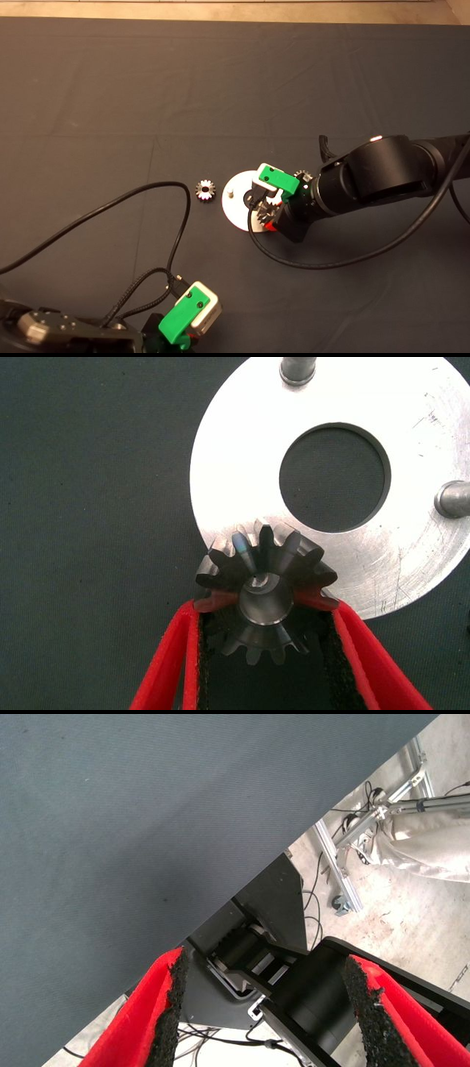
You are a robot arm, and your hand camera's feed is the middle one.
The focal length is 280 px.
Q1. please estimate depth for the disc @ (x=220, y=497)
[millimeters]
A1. Maybe 141 millimeters.

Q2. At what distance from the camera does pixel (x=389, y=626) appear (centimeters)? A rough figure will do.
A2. It's about 14 centimeters away.

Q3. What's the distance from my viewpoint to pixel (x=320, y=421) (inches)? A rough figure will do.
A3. Around 5 inches.

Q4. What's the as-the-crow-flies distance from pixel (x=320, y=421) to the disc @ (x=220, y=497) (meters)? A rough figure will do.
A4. ~0.06 meters

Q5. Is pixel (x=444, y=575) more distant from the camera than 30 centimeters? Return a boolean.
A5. false

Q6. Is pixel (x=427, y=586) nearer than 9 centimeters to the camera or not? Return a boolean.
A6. false

